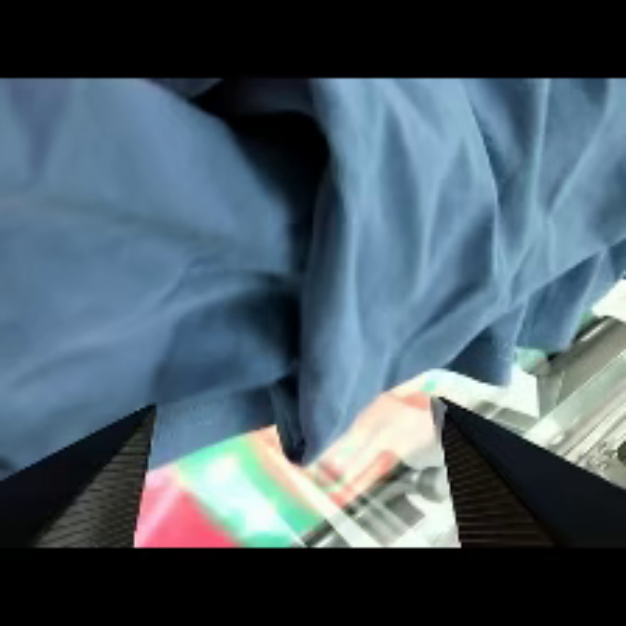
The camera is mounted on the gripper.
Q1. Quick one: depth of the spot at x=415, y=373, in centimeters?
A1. The spot at x=415, y=373 sits about 24.5cm away.

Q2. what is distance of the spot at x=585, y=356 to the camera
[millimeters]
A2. Close to 512mm.

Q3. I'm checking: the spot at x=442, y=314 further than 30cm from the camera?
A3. No

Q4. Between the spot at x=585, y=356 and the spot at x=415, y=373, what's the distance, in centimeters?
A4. 32.1cm or so.

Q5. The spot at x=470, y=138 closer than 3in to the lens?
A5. No

